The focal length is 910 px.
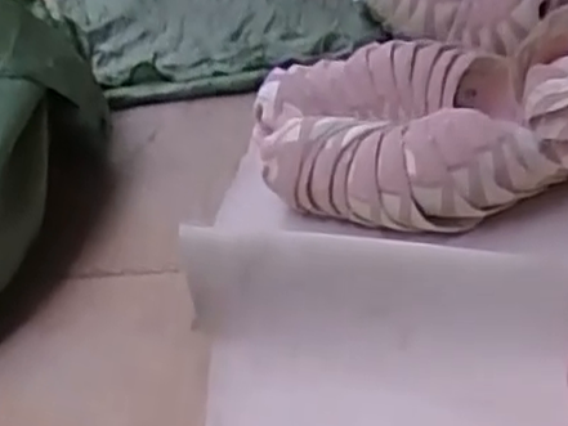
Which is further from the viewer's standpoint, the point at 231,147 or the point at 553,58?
the point at 231,147

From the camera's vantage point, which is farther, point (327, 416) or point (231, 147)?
point (231, 147)

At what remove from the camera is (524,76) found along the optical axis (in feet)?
4.280

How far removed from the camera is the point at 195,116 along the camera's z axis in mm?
1604

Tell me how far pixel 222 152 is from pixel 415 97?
35.7cm

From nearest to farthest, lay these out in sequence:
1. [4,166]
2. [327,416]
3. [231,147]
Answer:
1. [327,416]
2. [4,166]
3. [231,147]

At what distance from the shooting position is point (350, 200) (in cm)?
123.3

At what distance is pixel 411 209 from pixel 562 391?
0.348m

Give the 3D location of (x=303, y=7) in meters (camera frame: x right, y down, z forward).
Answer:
(0.045, -0.417, 1.876)

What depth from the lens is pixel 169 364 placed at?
108.8cm

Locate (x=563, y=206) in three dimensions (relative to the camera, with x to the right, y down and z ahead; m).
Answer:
(0.377, -0.009, 1.184)

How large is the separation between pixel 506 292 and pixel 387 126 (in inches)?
12.62

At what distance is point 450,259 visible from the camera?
1.065 metres

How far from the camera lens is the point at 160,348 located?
112.2 centimetres

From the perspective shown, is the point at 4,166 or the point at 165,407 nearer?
the point at 165,407

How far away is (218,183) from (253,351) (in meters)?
0.505

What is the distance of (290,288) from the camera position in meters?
1.050

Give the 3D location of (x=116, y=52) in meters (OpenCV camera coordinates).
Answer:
(-0.311, -0.305, 1.803)

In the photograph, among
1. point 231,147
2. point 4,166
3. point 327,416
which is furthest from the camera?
point 231,147

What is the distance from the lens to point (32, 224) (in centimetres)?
126.0

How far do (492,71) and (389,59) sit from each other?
15.6 centimetres

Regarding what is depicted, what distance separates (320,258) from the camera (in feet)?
3.489

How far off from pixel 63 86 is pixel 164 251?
26.8 cm
